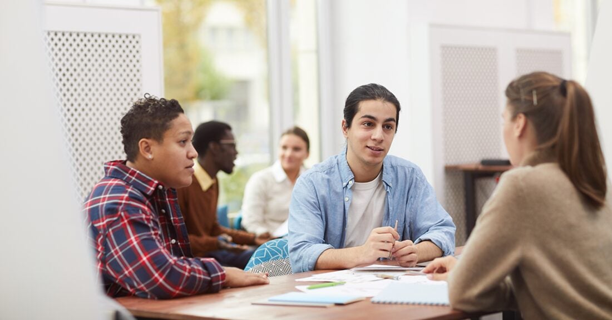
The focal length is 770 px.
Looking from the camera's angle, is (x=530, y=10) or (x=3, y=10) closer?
(x=3, y=10)

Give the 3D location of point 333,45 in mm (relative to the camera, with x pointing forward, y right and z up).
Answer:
(6781, 242, 1008)

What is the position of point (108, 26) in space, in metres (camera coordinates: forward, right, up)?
(4.25, -1.09, 0.73)

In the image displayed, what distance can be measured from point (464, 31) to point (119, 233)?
474 cm

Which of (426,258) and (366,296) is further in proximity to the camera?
(426,258)

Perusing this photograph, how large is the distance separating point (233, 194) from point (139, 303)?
4.14 m

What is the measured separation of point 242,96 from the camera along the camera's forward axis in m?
6.23

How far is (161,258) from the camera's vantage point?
2117 millimetres

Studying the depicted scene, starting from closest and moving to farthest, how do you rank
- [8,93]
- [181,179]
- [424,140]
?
[8,93] → [181,179] → [424,140]

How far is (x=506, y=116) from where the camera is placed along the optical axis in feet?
6.73

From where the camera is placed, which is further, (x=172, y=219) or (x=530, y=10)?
(x=530, y=10)

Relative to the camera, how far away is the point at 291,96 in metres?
6.52

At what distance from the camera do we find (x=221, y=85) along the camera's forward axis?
20.0ft

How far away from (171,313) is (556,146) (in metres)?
1.05

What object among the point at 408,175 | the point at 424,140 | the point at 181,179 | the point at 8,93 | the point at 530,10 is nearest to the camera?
the point at 8,93

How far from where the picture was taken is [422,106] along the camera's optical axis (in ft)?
20.1

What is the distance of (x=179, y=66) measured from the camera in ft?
19.1

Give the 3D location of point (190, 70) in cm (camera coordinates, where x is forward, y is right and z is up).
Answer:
(589, -88, 68)

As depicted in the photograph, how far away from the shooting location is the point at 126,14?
4.32 metres

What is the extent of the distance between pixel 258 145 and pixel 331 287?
166 inches

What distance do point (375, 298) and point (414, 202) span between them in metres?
1.02

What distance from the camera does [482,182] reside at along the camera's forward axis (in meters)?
6.42

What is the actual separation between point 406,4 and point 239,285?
4368mm
